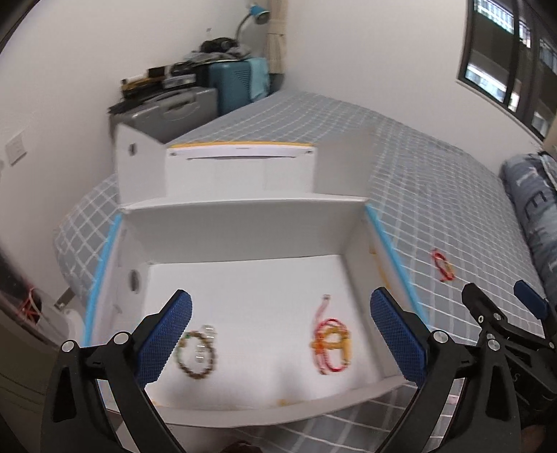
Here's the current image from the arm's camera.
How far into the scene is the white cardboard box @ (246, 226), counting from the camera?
Roughly 29 centimetres.

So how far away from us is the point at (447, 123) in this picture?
Roughly 84 centimetres.

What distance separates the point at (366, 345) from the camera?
Roughly 26 centimetres.

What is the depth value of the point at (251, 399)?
Roughly 21 centimetres.

